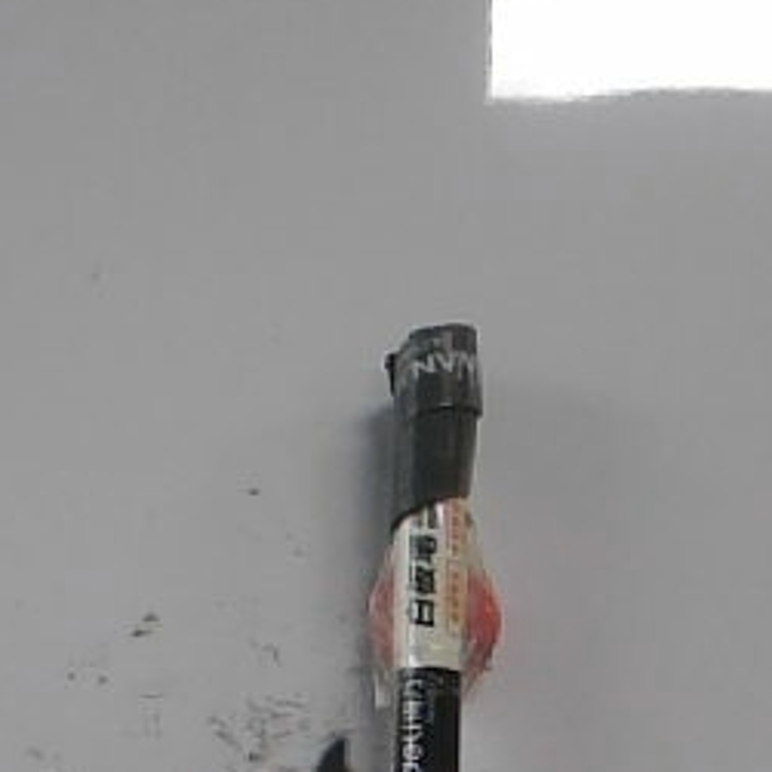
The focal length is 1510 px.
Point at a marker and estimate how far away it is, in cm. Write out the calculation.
Pixel: (438, 619)
Edges: (379, 584), (487, 584)
Size in pixels = 487 - 379 = 108 px
Physical size ≈ 2.4 cm
Distance from the camera = focal length * physical size / size in pixels = 1510 * 2.4 / 108 = 33.6 cm
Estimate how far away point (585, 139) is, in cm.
38.3
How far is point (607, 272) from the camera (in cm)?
37.4
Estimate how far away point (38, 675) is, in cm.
35.4
